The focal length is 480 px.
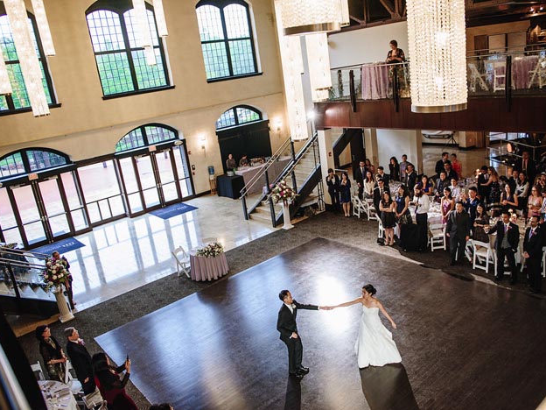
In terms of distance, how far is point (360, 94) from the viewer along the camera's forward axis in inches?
551

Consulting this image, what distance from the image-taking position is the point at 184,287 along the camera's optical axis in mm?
12128

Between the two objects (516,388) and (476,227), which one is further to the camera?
(476,227)

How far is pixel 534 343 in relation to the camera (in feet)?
26.0

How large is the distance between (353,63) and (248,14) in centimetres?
594

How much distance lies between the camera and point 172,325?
10329 millimetres

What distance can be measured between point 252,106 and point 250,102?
320 mm

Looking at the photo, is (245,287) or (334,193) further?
(334,193)

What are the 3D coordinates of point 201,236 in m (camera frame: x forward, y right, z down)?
(15.76, -2.33, 1.04)

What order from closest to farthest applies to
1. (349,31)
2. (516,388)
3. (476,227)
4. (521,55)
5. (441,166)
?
(516,388) → (521,55) → (476,227) → (441,166) → (349,31)

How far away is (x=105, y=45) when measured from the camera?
715 inches

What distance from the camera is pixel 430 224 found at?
1238 centimetres

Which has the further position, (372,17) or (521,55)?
(372,17)

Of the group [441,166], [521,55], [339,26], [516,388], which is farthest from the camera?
[441,166]

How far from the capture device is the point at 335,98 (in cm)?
1506

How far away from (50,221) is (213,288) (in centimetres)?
877

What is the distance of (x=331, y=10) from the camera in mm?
3734

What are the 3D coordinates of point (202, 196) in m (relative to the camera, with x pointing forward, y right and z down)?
(20.98, -3.06, -0.36)

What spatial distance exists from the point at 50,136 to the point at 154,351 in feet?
34.8

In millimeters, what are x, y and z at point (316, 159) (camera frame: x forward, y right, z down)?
(17073, 1539, -1631)

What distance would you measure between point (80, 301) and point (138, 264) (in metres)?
2.27

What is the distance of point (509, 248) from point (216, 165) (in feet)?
45.7

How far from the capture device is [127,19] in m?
18.6
